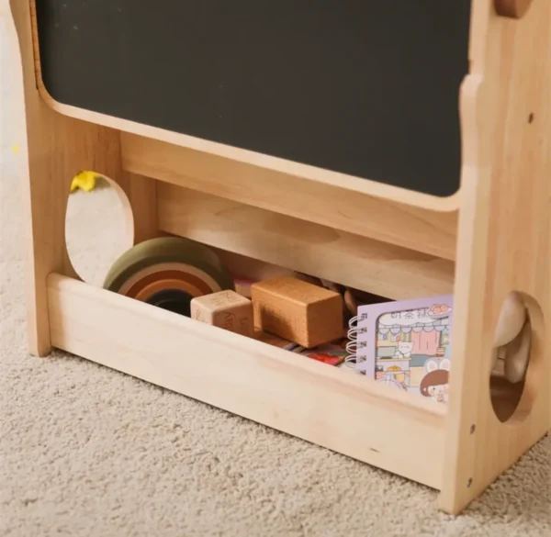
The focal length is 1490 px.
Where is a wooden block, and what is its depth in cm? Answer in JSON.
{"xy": [297, 311], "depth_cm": 147.7}
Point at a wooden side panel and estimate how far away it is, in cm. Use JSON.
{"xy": [252, 379], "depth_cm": 137.2}
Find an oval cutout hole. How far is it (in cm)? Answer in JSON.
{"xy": [514, 359], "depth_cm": 137.7}
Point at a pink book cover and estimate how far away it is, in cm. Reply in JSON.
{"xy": [407, 344], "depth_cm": 137.7}
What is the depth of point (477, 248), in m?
1.186
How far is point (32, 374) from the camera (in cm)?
148.3
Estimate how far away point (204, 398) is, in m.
1.418
